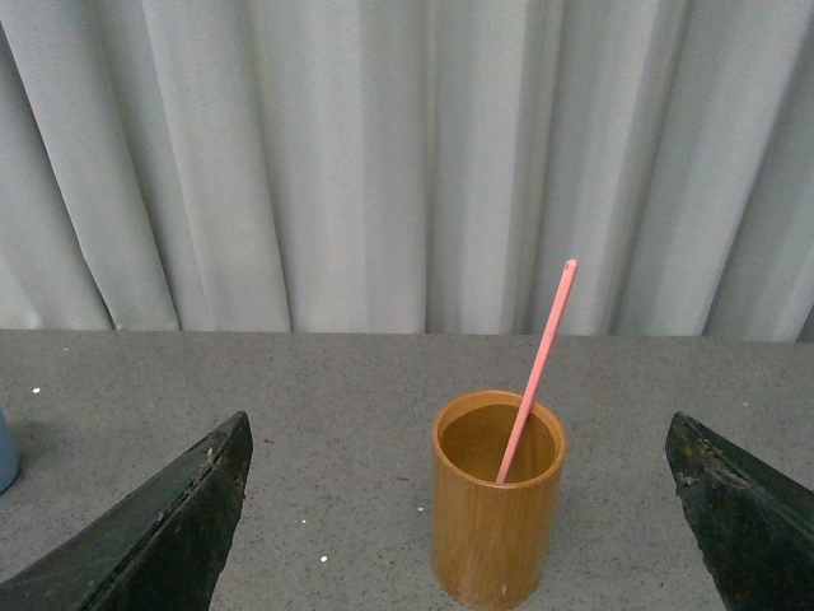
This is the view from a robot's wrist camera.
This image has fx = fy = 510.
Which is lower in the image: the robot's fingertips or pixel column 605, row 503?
Pixel column 605, row 503
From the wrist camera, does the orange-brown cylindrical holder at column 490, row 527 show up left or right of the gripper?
right
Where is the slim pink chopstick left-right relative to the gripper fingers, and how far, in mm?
80 to the right
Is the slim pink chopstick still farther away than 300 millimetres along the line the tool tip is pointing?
No
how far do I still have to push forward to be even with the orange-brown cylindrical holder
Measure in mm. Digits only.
115
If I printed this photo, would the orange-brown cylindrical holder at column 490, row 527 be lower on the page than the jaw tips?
Yes
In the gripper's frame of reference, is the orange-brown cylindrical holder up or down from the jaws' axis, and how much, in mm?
185 down
